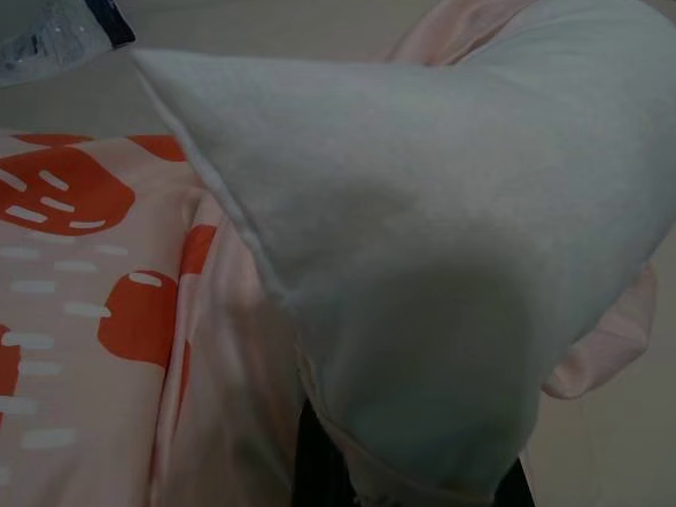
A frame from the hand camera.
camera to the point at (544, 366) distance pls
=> About 2.6 inches from the camera.
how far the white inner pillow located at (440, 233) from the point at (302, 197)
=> Just about 0.7 inches.
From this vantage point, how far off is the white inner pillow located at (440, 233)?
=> Estimated at 2.3 inches.
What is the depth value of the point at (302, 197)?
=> The point at (302, 197) sits about 2.4 inches away.
